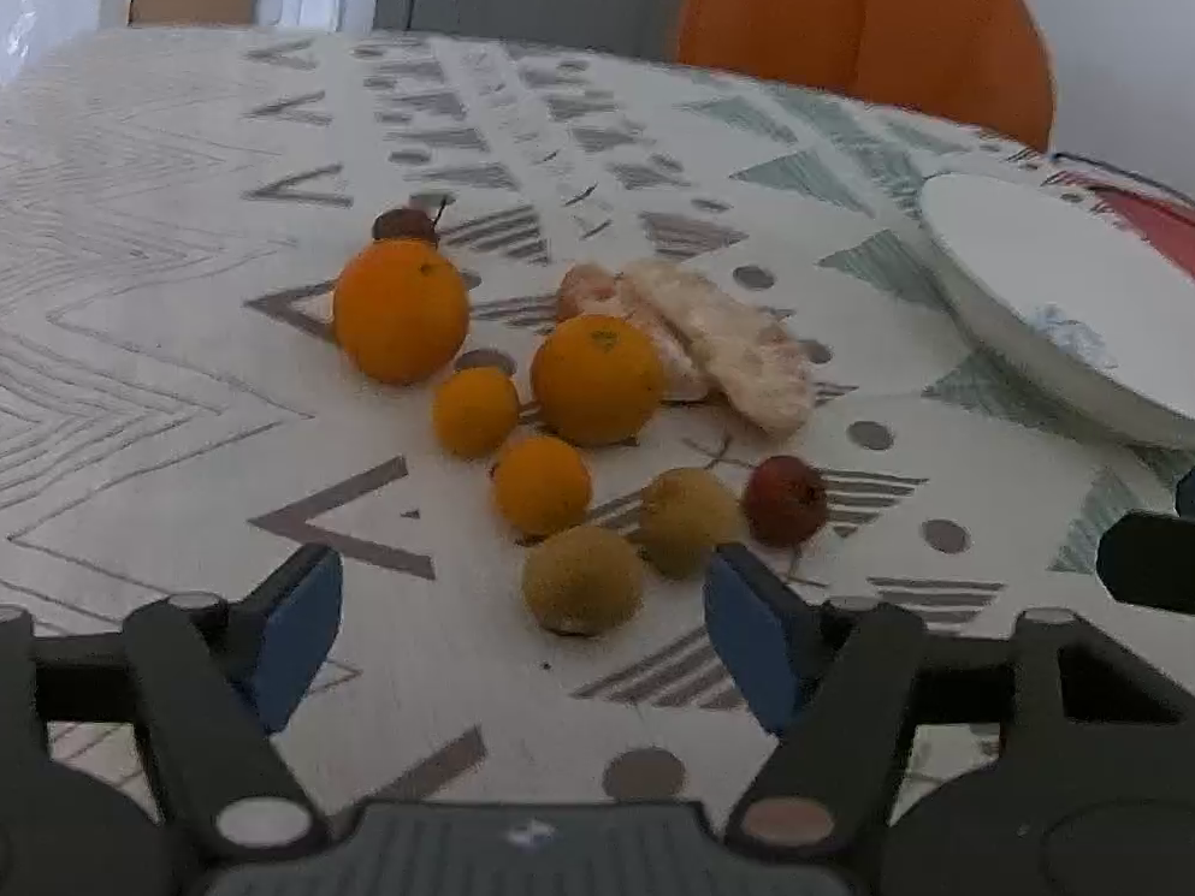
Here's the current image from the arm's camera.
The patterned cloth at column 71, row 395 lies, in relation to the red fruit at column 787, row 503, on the left side of it in the image.
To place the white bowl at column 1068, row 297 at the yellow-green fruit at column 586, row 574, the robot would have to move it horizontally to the left in the image.
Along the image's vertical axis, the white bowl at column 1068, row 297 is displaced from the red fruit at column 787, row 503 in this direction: up.
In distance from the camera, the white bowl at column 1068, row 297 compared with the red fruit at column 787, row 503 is farther.
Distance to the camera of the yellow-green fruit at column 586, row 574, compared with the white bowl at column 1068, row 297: closer.
